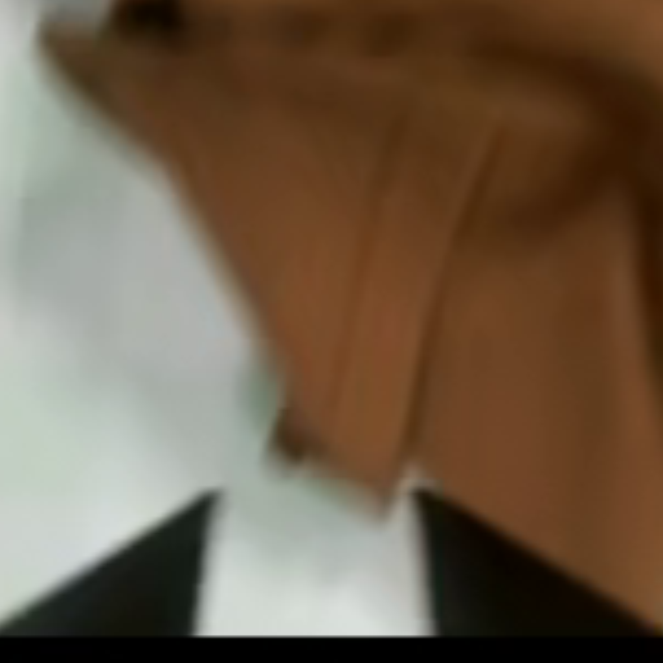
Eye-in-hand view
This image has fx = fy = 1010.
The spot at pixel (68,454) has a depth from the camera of 310 mm.
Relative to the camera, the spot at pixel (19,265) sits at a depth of 310 mm.
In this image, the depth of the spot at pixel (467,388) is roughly 283 mm.
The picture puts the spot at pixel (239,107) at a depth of 285 mm.
